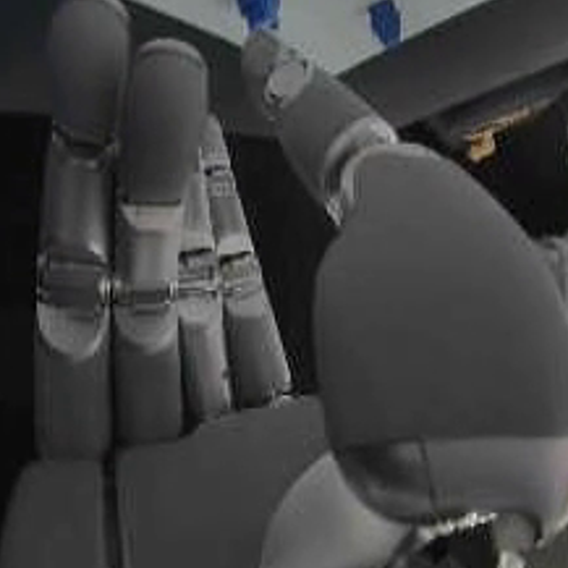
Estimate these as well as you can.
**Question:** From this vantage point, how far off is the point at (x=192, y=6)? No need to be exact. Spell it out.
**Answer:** one hundred forty-eight millimetres

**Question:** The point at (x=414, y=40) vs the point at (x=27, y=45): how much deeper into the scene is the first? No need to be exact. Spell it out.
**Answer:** one hundred thirty-six millimetres

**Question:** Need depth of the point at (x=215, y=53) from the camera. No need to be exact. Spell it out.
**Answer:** two hundred nine millimetres

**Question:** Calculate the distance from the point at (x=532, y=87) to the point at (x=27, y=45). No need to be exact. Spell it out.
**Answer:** one thousand five hundred fifty-six millimetres

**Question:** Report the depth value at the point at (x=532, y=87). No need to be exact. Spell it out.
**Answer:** one thousand eighty-four millimetres

